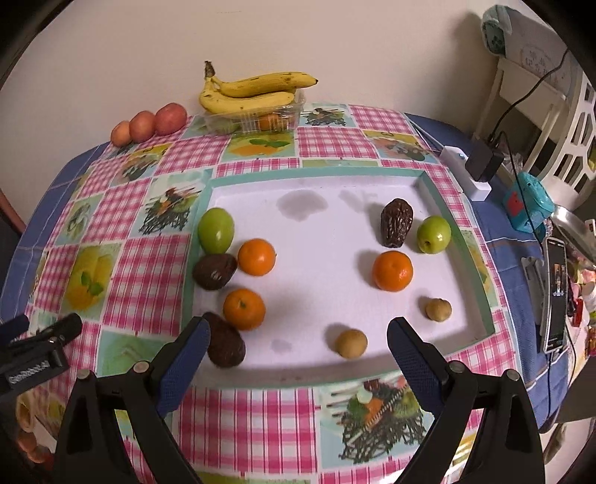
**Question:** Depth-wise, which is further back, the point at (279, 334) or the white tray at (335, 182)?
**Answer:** The white tray at (335, 182)

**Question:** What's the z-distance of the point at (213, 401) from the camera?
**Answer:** 6.3 in

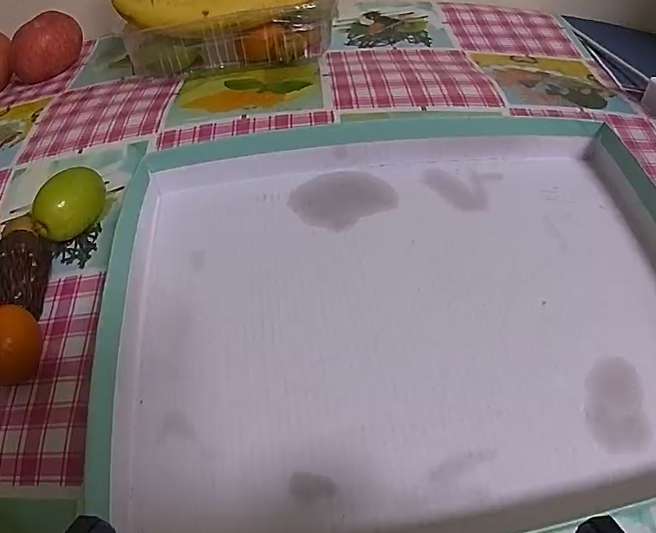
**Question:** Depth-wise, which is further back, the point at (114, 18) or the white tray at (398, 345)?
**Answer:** The point at (114, 18)

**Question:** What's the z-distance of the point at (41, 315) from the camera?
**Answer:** 10.3 in

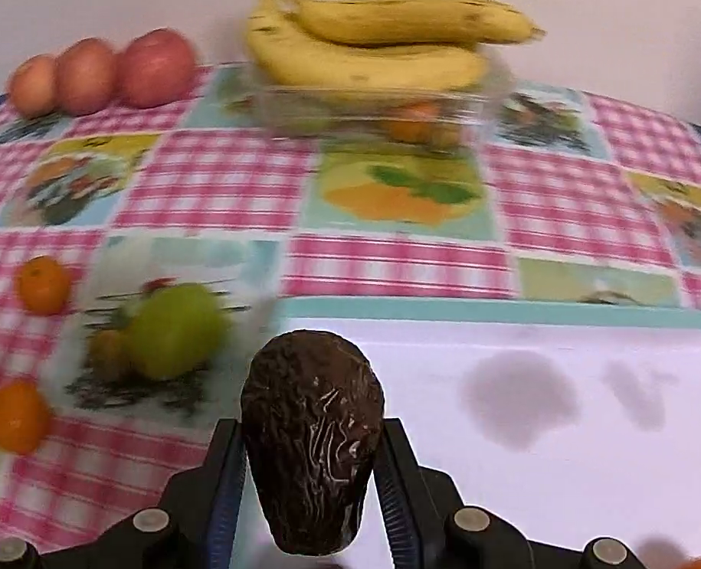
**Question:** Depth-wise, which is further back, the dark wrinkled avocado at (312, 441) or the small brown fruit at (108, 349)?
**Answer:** The small brown fruit

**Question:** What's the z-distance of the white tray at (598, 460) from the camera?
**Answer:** 7.1 in

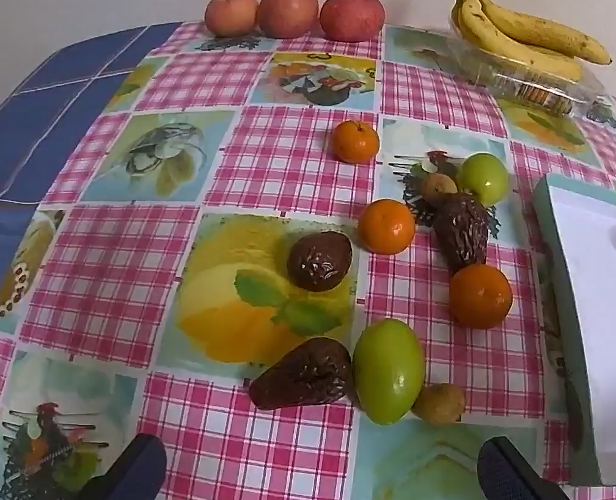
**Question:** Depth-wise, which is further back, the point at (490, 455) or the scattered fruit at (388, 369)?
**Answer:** The scattered fruit at (388, 369)

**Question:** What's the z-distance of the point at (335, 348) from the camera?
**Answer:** 7.0 in

